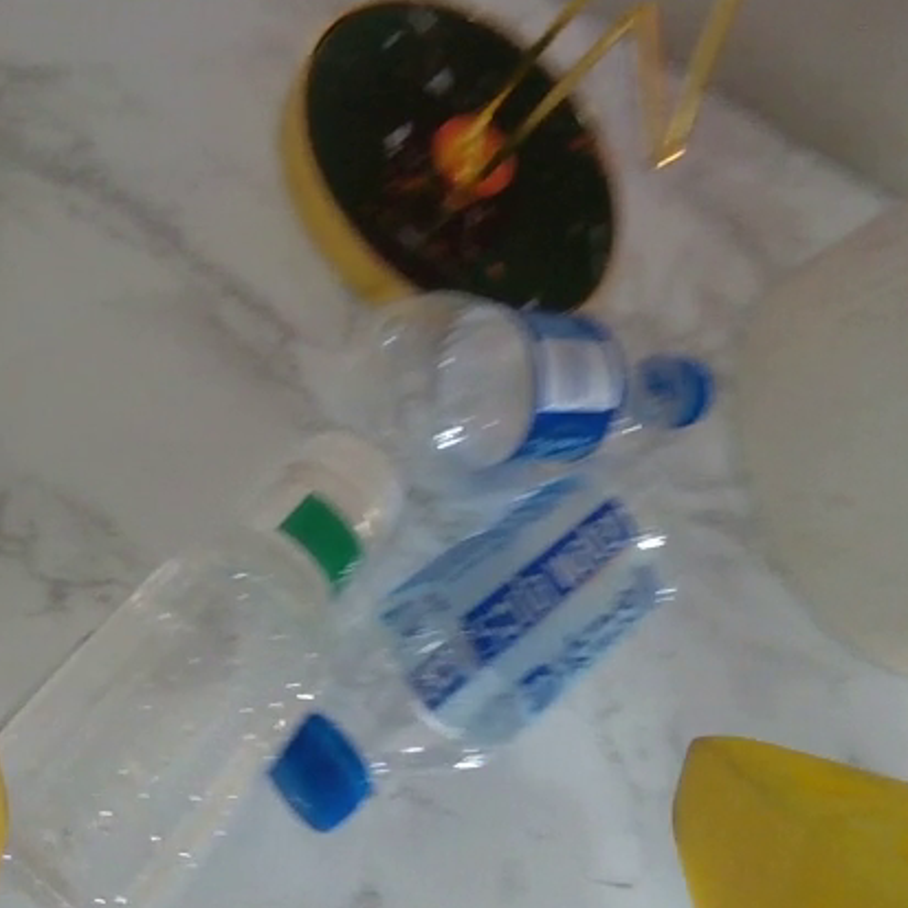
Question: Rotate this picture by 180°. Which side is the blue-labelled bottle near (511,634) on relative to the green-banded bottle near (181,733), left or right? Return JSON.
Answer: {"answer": "left"}

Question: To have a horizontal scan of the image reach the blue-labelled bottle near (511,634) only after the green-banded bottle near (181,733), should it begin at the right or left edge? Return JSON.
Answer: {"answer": "left"}

